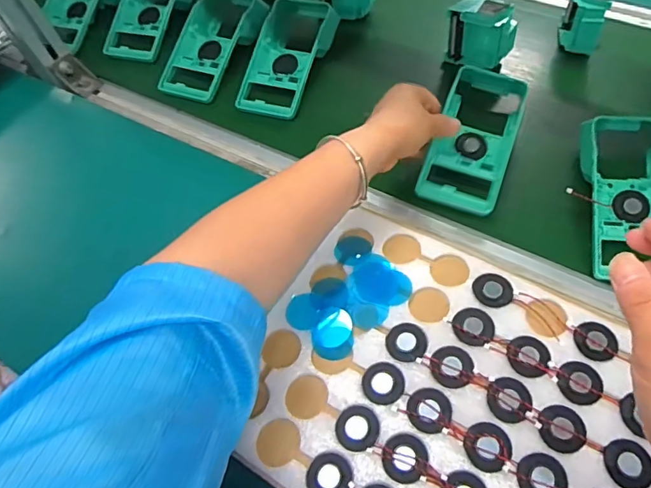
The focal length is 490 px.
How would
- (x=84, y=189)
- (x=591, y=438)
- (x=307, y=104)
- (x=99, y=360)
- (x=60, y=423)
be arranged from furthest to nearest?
(x=84, y=189)
(x=307, y=104)
(x=591, y=438)
(x=99, y=360)
(x=60, y=423)

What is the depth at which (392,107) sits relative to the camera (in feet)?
1.429

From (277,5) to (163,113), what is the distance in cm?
22.0

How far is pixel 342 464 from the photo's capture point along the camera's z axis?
35.7cm

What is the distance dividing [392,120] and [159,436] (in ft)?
0.996

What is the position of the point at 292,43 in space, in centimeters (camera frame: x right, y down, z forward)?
(-4.7, -29.6, 73.7)

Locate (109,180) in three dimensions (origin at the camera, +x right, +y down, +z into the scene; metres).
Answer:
(-0.386, -0.113, 0.916)

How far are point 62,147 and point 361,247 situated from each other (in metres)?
0.586

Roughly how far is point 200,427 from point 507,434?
22.0 cm

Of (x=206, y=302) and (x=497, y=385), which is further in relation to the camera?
(x=497, y=385)

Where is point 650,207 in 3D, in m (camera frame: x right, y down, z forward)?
(0.329, -0.037, 0.472)

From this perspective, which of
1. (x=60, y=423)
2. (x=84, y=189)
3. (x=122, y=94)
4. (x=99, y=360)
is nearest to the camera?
(x=60, y=423)

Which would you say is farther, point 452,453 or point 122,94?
point 122,94

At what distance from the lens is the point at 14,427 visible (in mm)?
235

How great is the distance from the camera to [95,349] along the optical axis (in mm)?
265

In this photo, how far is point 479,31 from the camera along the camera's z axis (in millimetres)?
622

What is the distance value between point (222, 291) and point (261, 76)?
1.448 ft

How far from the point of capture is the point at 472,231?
514mm

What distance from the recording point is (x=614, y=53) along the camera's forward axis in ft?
2.032

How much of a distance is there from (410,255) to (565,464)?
20.7cm

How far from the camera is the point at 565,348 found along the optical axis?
0.376 m

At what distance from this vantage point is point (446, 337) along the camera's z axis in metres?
0.396

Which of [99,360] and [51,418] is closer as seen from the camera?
[51,418]
